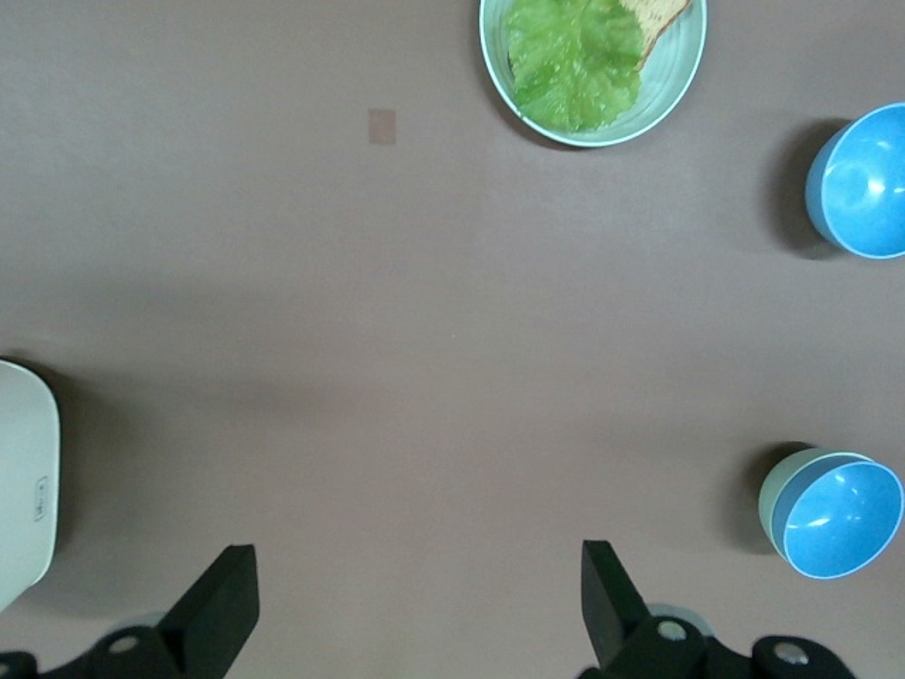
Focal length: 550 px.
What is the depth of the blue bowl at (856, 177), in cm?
49.1
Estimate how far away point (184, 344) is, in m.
0.507
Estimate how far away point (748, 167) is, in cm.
52.2
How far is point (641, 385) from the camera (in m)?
0.560
